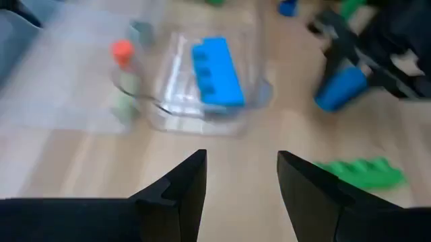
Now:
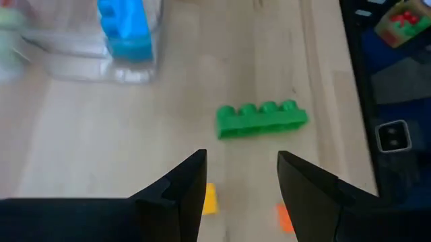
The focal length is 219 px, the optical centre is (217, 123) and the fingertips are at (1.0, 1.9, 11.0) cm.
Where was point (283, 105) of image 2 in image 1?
[373, 163]
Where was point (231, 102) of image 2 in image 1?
[316, 158]
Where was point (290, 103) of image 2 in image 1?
[381, 161]
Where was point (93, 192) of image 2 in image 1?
out of view
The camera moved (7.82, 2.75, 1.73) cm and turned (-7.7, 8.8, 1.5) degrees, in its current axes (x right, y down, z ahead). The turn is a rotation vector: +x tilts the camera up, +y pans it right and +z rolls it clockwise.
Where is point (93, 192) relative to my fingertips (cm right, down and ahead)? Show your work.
In image 1: out of view, so can't triangulate
Estimated depth ≈ 25.2 cm
Right of the camera ≈ -14.4 cm
Down from the camera ≈ 8.1 cm
Offset = (right, down, depth) − fingertips = (-14.4, 8.1, 25.2) − (1.0, 1.9, 11.0) = (-15.4, 6.2, 14.2) cm
Would the fingertips close on that exact spot? no
